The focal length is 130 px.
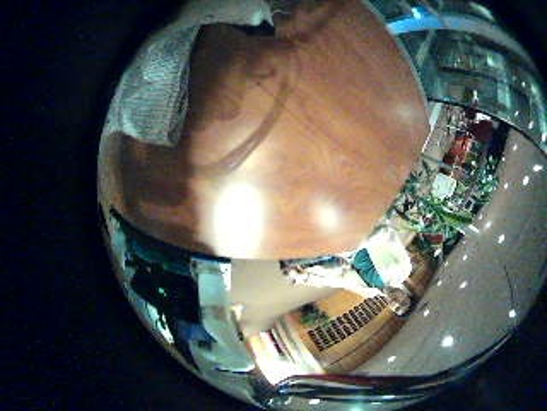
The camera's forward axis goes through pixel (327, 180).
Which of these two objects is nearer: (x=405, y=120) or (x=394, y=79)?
(x=394, y=79)

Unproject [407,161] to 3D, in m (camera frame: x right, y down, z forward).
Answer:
(0.281, -0.068, 0.407)

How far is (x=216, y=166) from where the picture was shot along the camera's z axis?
0.474ft

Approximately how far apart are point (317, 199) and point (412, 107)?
1.225 feet

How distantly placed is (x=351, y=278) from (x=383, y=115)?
1.03m

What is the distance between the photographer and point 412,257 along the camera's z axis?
510.2cm

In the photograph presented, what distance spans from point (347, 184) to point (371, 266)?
82.2cm

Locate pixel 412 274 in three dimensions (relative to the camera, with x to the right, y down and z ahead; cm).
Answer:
(403.9, 448.0, 451.1)

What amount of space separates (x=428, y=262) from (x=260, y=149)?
786.3 cm

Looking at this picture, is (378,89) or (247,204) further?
(378,89)

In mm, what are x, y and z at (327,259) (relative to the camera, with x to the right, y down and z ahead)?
(-6, 508, 752)

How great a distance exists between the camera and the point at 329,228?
338 mm

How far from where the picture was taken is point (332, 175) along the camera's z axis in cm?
26.1

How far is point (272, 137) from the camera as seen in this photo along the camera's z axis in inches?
6.76

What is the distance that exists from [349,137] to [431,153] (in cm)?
330.1

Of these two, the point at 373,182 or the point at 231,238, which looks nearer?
the point at 231,238

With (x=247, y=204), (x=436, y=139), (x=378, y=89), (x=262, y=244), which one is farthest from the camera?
(x=436, y=139)

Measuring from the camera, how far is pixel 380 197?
1.335 ft

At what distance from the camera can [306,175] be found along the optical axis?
23.1 cm

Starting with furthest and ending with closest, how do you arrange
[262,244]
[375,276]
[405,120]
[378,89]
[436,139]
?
[436,139]
[375,276]
[405,120]
[262,244]
[378,89]

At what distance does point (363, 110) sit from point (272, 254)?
382mm

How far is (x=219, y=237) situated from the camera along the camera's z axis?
7.31 inches

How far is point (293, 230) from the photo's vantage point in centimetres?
27.3
